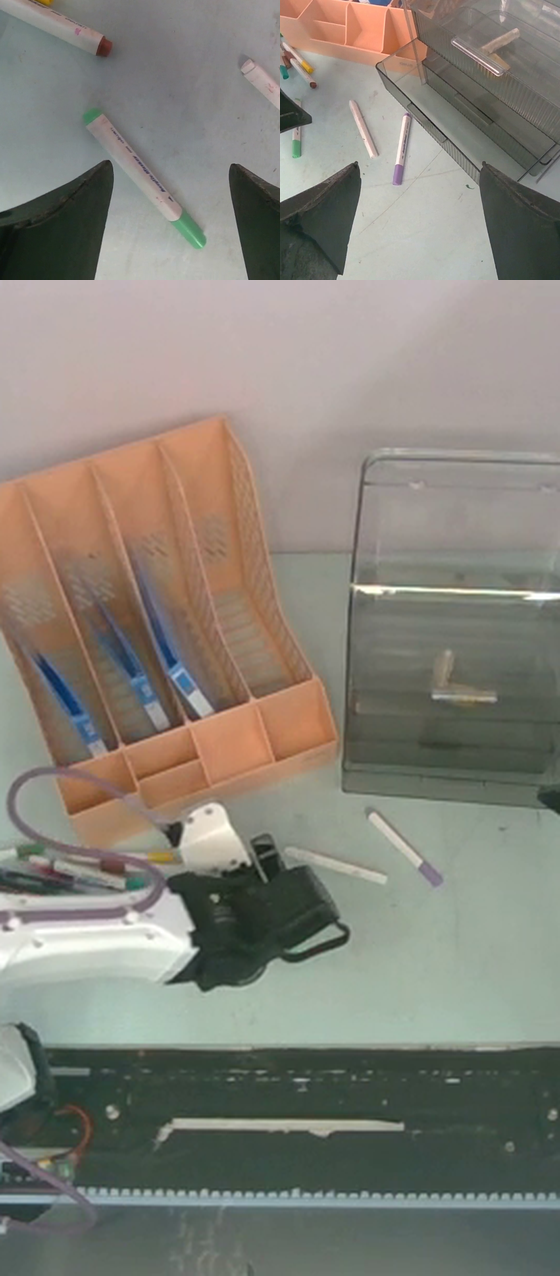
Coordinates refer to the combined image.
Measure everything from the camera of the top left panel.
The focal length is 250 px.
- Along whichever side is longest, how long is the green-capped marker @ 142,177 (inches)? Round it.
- About 5 inches
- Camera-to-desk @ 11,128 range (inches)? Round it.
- About 6 inches
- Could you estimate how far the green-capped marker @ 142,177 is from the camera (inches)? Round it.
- About 7 inches
